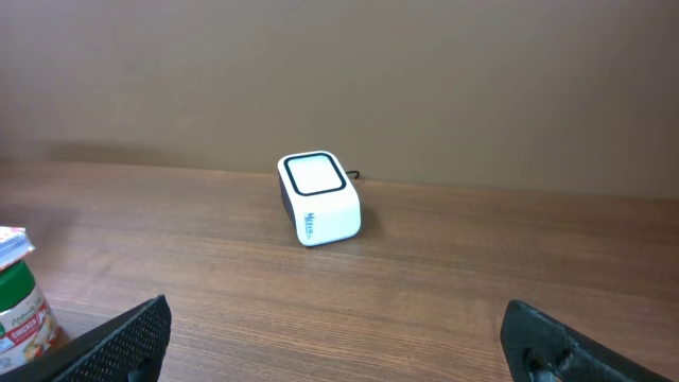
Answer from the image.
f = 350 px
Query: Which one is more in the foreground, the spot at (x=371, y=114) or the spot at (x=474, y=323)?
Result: The spot at (x=474, y=323) sits closer.
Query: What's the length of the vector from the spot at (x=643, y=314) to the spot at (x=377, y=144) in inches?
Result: I'd say 16.1 in.
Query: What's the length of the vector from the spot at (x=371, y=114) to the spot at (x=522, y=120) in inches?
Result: The distance is about 9.3 in.
